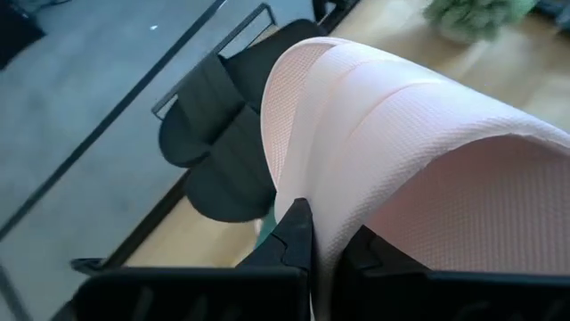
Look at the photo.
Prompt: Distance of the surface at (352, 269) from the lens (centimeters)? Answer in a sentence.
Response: Relative to the camera, the surface at (352, 269) sits at a depth of 6.4 centimetres.

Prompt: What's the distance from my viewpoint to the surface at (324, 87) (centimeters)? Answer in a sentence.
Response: From the viewpoint of this photo, the surface at (324, 87) is 12.4 centimetres away.

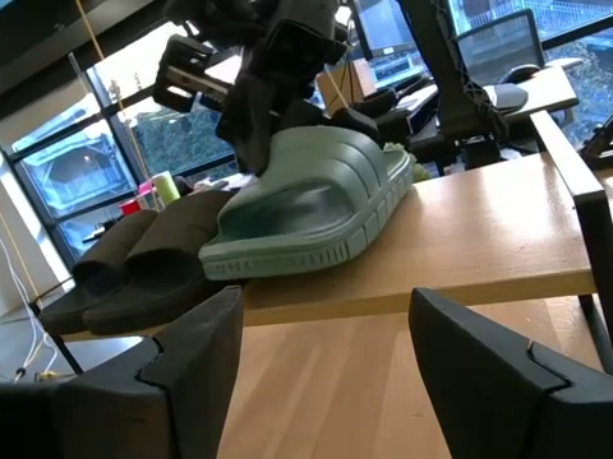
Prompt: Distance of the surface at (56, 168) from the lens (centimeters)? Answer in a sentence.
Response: Relative to the camera, the surface at (56, 168) sits at a depth of 388.8 centimetres.

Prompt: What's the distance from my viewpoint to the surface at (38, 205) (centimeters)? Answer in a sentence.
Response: From the viewpoint of this photo, the surface at (38, 205) is 408.1 centimetres away.

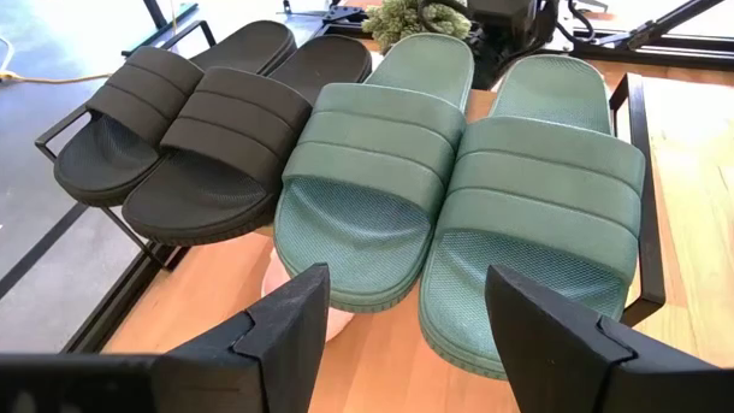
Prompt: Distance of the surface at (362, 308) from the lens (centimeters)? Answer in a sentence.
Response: Relative to the camera, the surface at (362, 308) sits at a depth of 19.8 centimetres.

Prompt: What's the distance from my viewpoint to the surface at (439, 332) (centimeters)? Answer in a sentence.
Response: From the viewpoint of this photo, the surface at (439, 332) is 18.2 centimetres away.

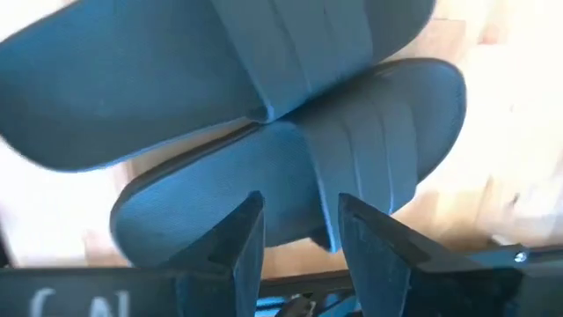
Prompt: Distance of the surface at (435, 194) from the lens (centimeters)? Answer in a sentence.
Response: Relative to the camera, the surface at (435, 194) sits at a depth of 24.4 centimetres.

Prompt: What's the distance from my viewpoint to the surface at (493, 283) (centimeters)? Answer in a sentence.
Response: From the viewpoint of this photo, the surface at (493, 283) is 4.3 centimetres away.

